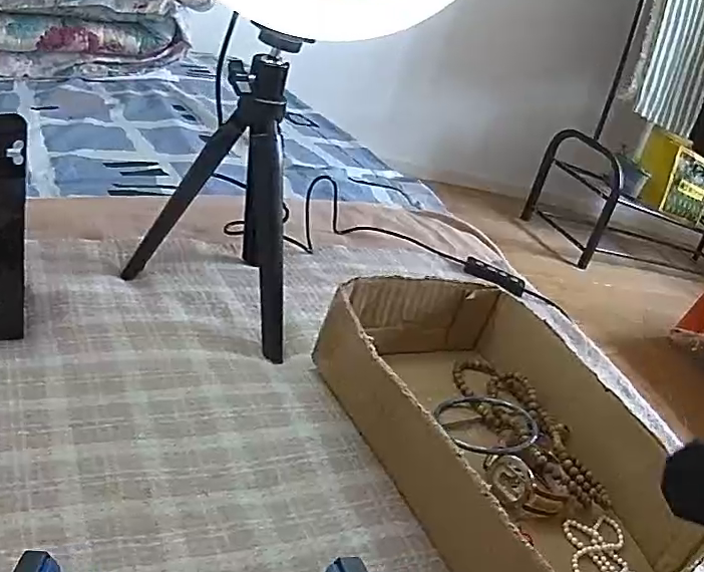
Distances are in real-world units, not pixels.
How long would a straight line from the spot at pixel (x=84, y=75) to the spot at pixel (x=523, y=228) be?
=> 1.52 metres
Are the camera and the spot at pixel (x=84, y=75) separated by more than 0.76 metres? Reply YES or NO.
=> YES
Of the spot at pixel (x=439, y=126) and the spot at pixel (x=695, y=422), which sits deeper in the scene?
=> the spot at pixel (x=439, y=126)
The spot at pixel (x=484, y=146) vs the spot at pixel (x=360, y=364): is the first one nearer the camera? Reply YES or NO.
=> NO
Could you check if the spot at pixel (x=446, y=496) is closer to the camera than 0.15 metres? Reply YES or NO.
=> NO
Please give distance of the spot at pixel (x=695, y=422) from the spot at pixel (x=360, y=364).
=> 1.34 metres
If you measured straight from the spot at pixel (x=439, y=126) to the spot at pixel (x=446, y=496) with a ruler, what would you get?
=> 1.95 metres
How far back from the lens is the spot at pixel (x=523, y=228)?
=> 2.10 metres
